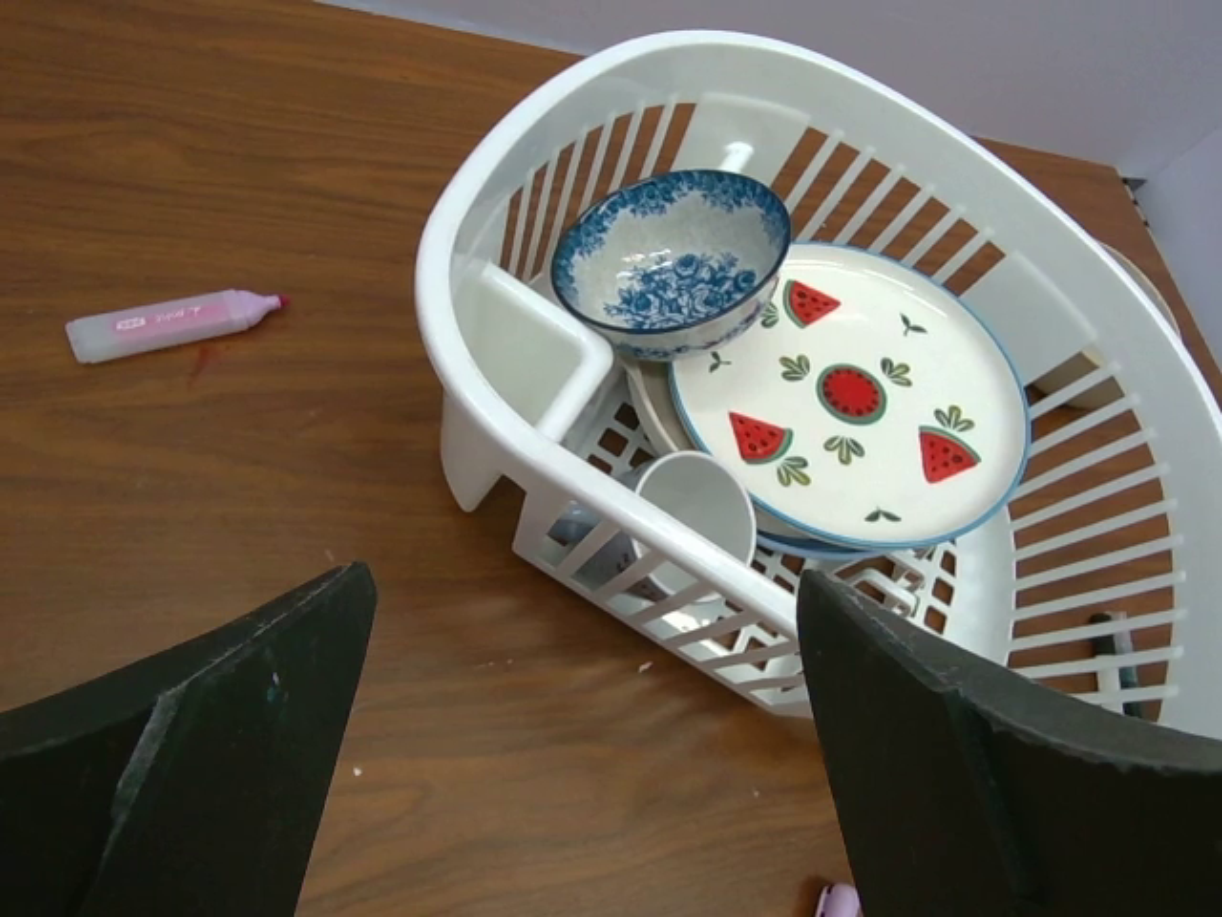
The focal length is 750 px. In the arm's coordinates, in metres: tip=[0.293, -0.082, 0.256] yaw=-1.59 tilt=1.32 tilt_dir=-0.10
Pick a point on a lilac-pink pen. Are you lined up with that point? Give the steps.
Lilac-pink pen: pixel (172, 325)
Going straight down, the gripper lands at: (443, 734)
Error right in the picture ≈ -0.159 m
Error up in the picture ≈ 0.189 m
Picture right, in the arm's axes = (cos(yaw), sin(yaw)) = (cos(-1.59), sin(-1.59)) = (-0.019, -1.000)
Picture up, in the arm's axes = (-sin(yaw), cos(yaw)) = (1.000, -0.019)
Move = error right × picture right + error up × picture up = -0.159 × (-0.019, -1.000) + 0.189 × (1.000, -0.019) = (0.192, 0.155) m
New position = tip + move = (0.293, -0.082) + (0.192, 0.155) = (0.485, 0.073) m
Distance to move = √(0.192² + 0.155²) = 0.247 m
Lined up (within 0.02 m)? 0.247 ≥ 0.02, so no
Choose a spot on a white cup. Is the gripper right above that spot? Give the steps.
White cup: pixel (697, 501)
Going straight down, the gripper lands at: (443, 734)
Error right in the picture ≈ 0.096 m
Error up in the picture ≈ 0.096 m
Picture right, in the arm's axes = (cos(yaw), sin(yaw)) = (cos(-1.59), sin(-1.59)) = (-0.019, -1.000)
Picture up, in the arm's axes = (-sin(yaw), cos(yaw)) = (1.000, -0.019)
Move = error right × picture right + error up × picture up = 0.096 × (-0.019, -1.000) + 0.096 × (1.000, -0.019) = (0.094, -0.098) m
New position = tip + move = (0.293, -0.082) + (0.094, -0.098) = (0.387, -0.180) m
Distance to move = √(0.094² + (-0.098)²) = 0.136 m
Lined up (within 0.02 m)? 0.136 ≥ 0.02, so no
